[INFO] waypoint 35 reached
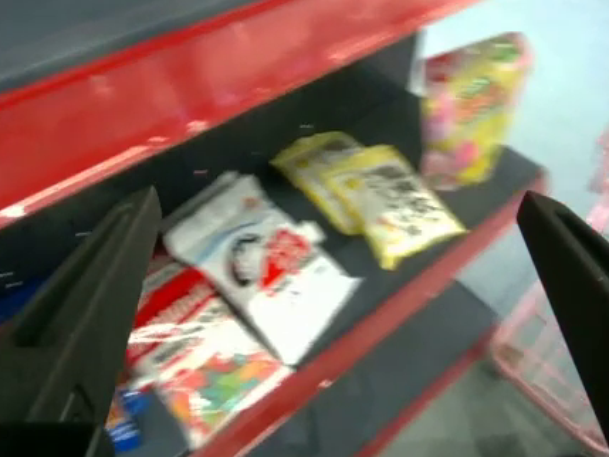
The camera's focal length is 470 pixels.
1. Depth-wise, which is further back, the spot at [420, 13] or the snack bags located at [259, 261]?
snack bags located at [259, 261]
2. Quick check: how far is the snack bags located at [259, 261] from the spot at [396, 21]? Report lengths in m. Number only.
0.370
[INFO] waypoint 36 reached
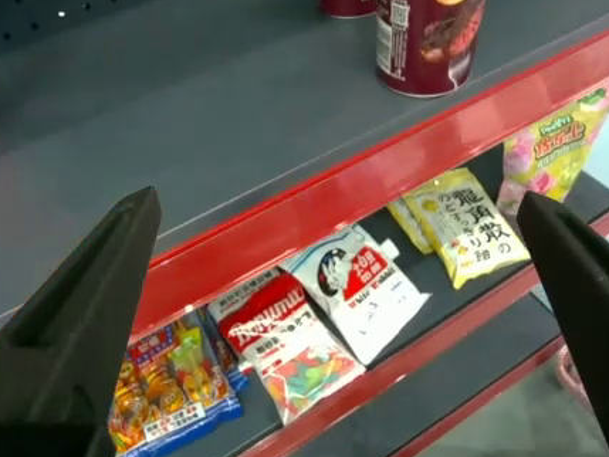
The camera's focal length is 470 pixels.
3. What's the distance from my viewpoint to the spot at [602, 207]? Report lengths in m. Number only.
0.745
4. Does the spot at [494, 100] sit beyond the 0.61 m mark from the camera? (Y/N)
N
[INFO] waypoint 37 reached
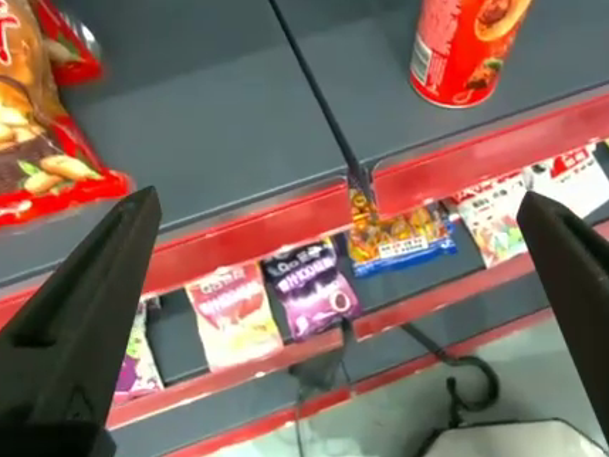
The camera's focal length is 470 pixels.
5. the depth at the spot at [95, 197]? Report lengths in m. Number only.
0.330
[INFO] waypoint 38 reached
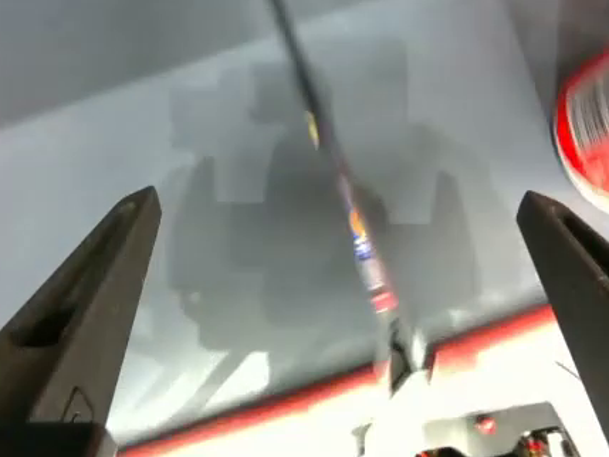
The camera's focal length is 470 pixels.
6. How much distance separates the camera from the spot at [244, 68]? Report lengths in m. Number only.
0.199
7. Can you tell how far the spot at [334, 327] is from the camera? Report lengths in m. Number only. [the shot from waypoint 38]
0.181
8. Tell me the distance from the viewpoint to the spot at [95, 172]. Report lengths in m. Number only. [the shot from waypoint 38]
0.194
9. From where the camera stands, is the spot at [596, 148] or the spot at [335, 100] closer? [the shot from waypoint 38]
spot at [596, 148]
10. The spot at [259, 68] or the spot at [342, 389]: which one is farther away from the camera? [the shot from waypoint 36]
spot at [342, 389]
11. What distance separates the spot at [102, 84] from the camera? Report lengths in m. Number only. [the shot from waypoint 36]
0.375
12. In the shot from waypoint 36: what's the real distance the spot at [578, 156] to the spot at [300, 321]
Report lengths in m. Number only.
0.486
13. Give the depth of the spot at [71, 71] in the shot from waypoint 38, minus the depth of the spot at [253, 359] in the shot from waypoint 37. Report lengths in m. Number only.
-0.482
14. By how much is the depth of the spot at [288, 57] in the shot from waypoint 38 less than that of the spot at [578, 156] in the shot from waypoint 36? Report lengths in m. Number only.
0.497
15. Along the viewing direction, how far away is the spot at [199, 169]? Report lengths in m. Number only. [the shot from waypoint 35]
0.657
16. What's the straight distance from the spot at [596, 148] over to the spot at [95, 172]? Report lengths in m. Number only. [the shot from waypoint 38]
0.193
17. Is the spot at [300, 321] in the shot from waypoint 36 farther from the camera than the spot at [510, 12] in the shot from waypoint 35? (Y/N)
N
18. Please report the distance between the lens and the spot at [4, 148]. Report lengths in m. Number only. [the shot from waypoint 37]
0.296
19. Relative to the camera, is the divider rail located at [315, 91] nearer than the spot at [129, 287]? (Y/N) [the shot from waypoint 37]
N
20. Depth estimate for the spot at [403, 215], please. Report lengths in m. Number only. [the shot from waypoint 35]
0.637
